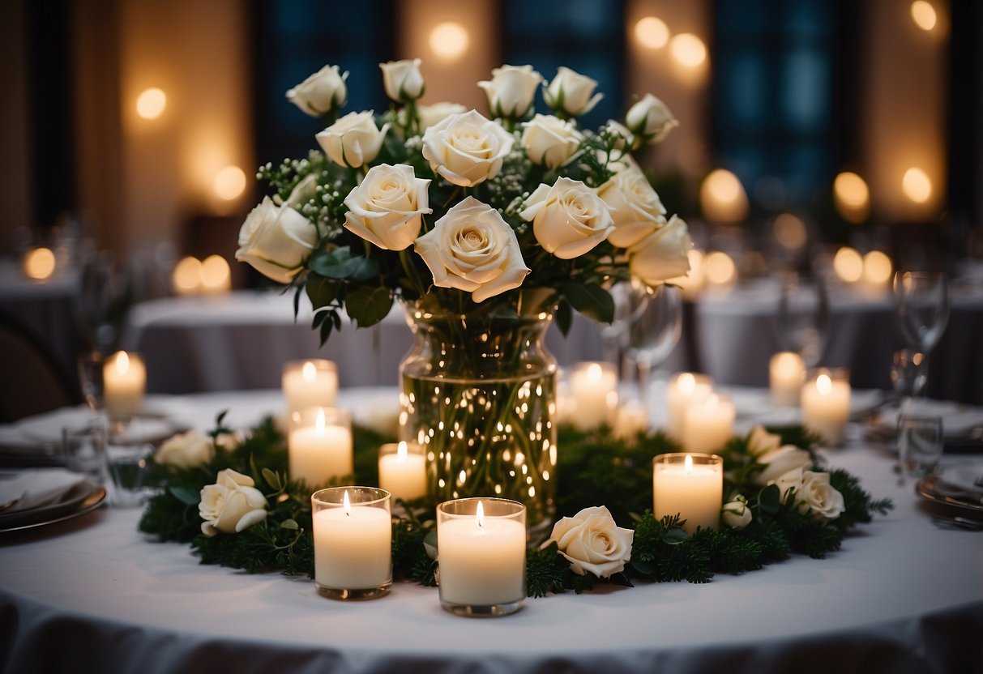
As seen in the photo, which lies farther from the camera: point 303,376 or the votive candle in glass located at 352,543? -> Point 303,376.
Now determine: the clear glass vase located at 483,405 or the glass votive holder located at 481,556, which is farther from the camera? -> The clear glass vase.
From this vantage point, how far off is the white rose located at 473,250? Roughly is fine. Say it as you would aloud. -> Five feet.
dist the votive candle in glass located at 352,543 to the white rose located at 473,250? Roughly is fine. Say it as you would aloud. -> One foot.
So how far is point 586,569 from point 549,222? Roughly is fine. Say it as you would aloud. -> One foot.
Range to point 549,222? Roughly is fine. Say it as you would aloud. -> Five feet.
